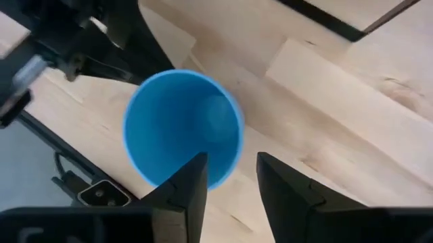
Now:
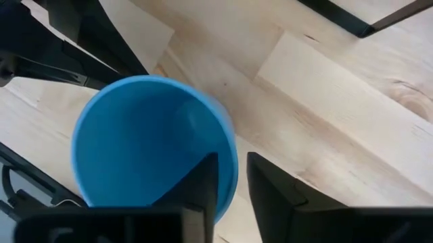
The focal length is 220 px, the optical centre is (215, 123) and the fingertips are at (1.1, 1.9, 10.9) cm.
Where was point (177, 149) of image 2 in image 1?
[197, 136]
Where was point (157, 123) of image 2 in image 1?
[182, 112]
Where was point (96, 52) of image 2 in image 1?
[138, 54]
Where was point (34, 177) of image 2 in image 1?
[79, 162]
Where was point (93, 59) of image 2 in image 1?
[136, 60]
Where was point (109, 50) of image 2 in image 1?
[148, 53]
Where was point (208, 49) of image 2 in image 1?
[224, 54]
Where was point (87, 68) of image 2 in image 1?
[132, 67]
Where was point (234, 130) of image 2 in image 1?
[245, 122]
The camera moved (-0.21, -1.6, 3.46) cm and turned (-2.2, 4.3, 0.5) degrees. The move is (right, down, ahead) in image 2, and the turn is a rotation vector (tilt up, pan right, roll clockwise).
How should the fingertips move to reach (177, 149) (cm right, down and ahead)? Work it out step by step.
Same point in image 1: (197, 136)
Lens distortion: small
Without the rotation = (197, 136) rotated by (2.2, -4.3, -0.5) degrees = (180, 128)
Shift in y = 128 - 149 = -21 px
Pixels from centre = 128 - 123 = 5 px
Depth = (focal length * move down - pixels from centre * move ahead) / shift = (220 * (-1.6) - 5 * 3.46) / (-21) = (-352 - 17.3) / (-21) = -369.3 / (-21) = 17.6 cm
Right of the camera = (x - centre x) * depth / focal length = (177 - 215) * 17.6 / 220 = -3.0 cm
Down from the camera = (y - centre y) * depth / focal length = (149 - 123) * 17.6 / 220 = 2.1 cm
From the fingertips = (right, down, depth) - fingertips = (-3.0, 2.1, 17.6) - (1.1, 1.9, 10.9) = (-4.1, 0.2, 6.7) cm
Is that point where the fingertips would close? no
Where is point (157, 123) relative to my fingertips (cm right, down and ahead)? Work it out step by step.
Same point in image 1: (182, 112)
Lens distortion: small
Without the rotation = (182, 112) rotated by (2.2, -4.3, -0.5) degrees = (165, 104)
Shift in y = 104 - 123 = -19 px
Pixels from centre = 104 - 123 = -19 px
Depth = (focal length * move down - pixels from centre * move ahead) / shift = (220 * (-1.6) - (-19) * 3.46) / (-19) = (-352 - (-65.74)) / (-19) = -286.26 / (-19) = 15.1 cm
Right of the camera = (x - centre x) * depth / focal length = (157 - 215) * 15.1 / 220 = -4.0 cm
Down from the camera = (y - centre y) * depth / focal length = (123 - 123) * 15.1 / 220 = 0.0 cm
From the fingertips = (right, down, depth) - fingertips = (-4.0, 0.0, 15.1) - (1.1, 1.9, 10.9) = (-5.1, -1.9, 4.2) cm
Is that point where the fingertips would close? no
